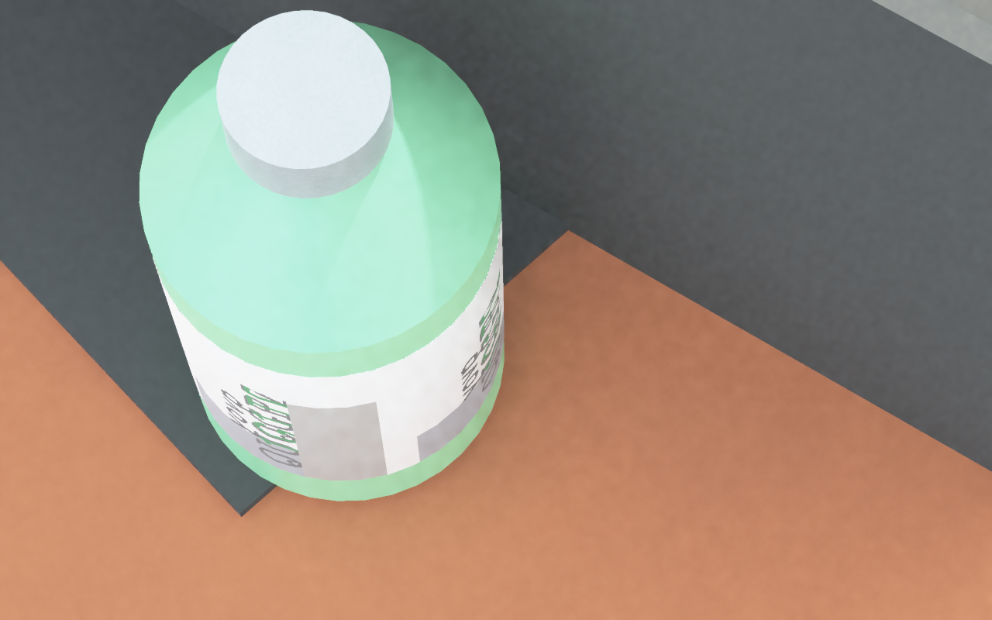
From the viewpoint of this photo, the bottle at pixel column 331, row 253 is 50.4cm away.
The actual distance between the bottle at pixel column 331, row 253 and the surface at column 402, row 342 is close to 2.6cm.
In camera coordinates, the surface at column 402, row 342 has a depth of 52.1cm.
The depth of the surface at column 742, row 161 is 54.2cm.
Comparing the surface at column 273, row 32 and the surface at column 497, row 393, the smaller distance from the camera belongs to the surface at column 273, row 32.
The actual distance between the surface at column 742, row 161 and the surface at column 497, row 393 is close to 9.8cm.
